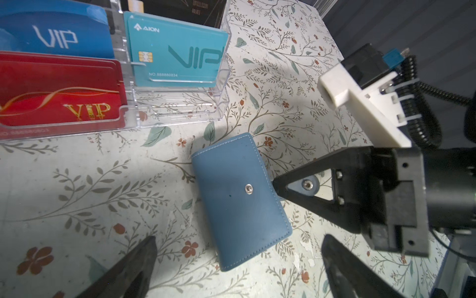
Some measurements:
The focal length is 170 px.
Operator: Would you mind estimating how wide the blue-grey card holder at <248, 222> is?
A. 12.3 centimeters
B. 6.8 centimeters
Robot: B.
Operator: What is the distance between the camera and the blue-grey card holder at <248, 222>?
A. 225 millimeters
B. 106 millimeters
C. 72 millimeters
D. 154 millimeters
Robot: D.
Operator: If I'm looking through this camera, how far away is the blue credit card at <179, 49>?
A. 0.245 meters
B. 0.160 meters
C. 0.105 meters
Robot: B.
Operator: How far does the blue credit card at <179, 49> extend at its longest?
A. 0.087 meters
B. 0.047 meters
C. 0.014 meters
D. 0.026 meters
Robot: A.
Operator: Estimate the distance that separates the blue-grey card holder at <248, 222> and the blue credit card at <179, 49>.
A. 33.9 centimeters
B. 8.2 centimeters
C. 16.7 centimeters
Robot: C.
